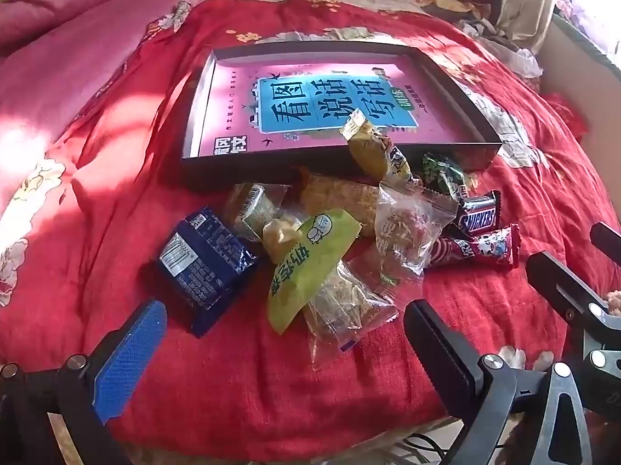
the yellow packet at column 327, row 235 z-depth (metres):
0.161
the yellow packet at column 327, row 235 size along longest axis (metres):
0.077
